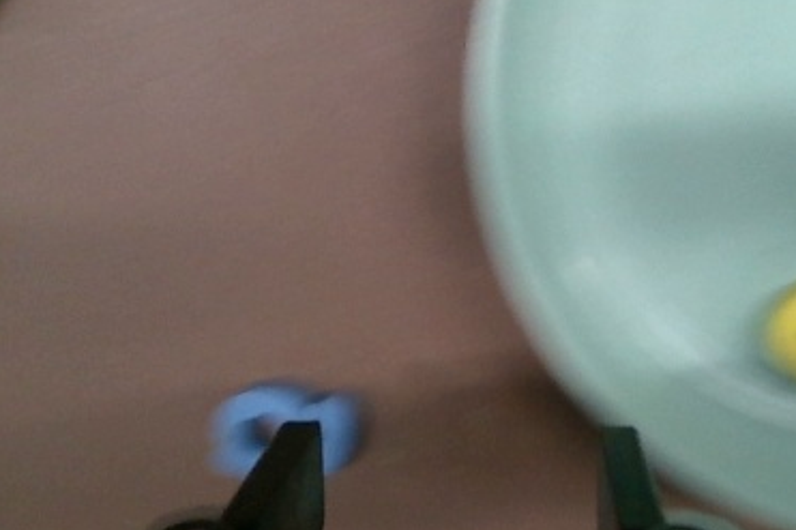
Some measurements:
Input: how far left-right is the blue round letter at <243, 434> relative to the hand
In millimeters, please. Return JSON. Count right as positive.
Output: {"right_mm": -59}
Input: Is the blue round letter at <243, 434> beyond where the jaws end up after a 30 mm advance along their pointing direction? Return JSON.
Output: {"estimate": true}
